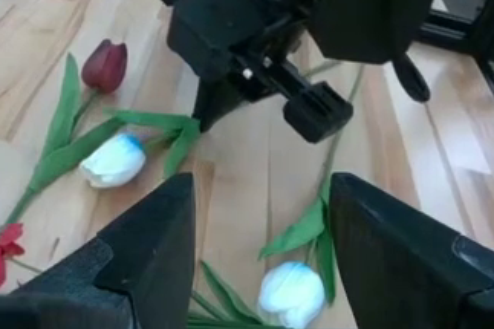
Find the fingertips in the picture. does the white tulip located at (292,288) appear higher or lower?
In the picture, the white tulip located at (292,288) appears lower than the fingertips.
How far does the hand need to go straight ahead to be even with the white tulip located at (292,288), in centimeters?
15 centimeters in the pointing direction.
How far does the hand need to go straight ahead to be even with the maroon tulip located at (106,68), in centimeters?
30 centimeters in the pointing direction.
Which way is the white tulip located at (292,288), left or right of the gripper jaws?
Right, judging by the image.
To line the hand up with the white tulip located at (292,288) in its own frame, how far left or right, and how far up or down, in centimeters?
Shift 3 centimeters right and 14 centimeters down.
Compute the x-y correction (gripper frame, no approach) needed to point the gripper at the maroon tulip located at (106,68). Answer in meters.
You'd move 0.10 meters left and 0.05 meters down.
